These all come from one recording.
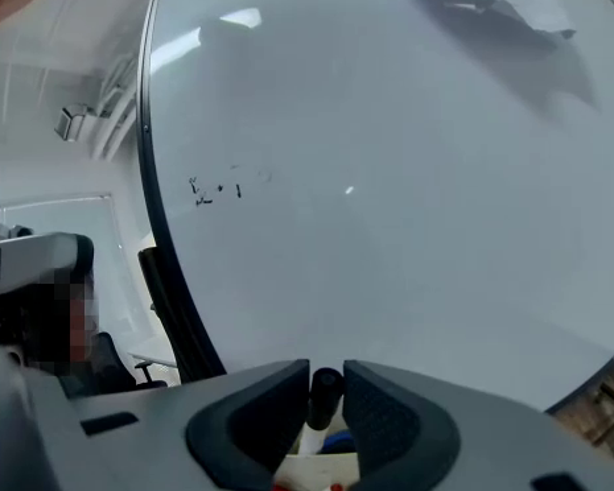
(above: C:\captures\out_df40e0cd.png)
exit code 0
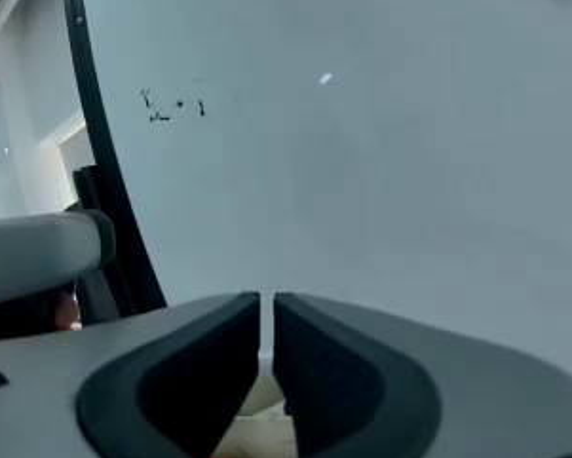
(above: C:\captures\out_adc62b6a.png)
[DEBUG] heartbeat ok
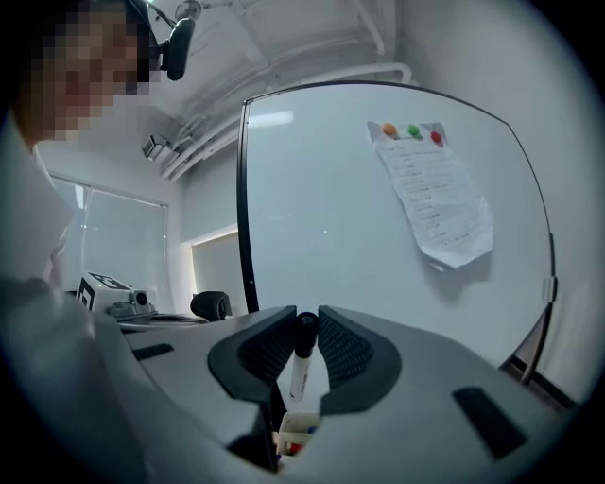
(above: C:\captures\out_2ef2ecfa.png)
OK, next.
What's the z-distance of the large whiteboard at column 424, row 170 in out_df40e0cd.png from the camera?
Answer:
11.2 centimeters
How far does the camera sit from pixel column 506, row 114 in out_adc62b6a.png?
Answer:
13.8 centimeters
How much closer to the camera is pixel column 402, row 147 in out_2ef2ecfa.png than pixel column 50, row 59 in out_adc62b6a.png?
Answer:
125.1 centimeters
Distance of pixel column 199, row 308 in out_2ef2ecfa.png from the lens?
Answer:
65.6 centimeters
